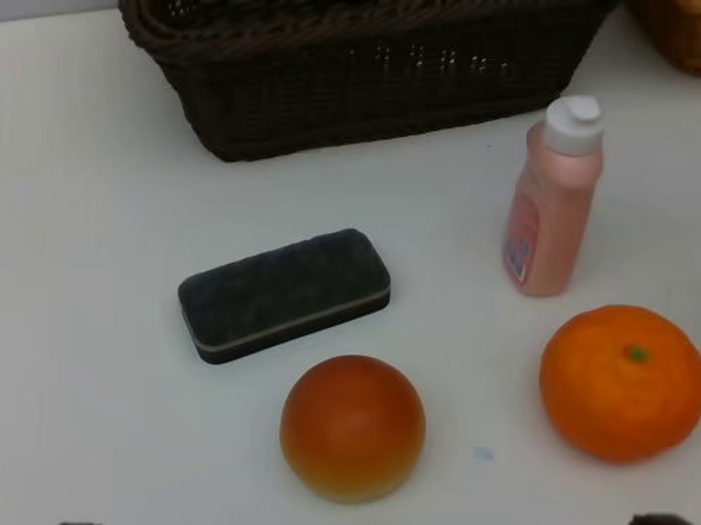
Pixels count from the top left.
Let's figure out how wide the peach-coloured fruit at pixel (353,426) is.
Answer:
About 60 mm.
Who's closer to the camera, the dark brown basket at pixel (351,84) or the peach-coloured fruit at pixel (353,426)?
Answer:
The peach-coloured fruit is closest.
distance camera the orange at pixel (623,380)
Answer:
I'd estimate 351 mm.
